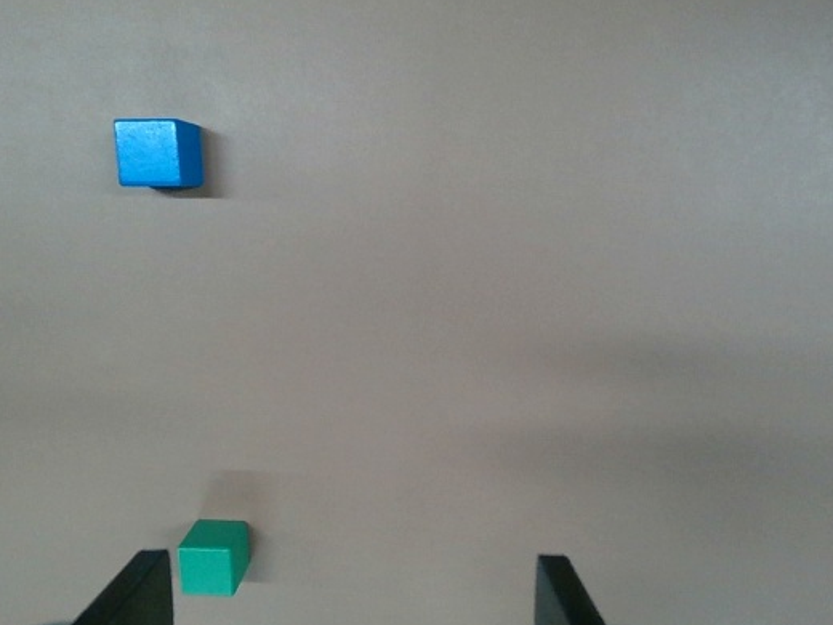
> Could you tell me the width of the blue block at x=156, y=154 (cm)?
Roughly 6.8 centimeters
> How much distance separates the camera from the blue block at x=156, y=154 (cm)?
Roughly 47.2 centimeters
